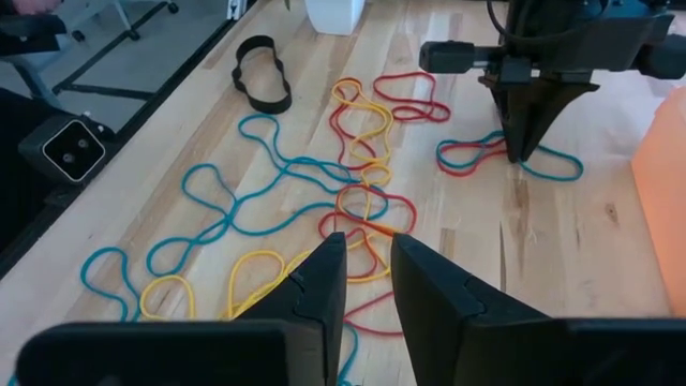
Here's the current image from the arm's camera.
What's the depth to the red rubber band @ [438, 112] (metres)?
Maybe 0.358m.
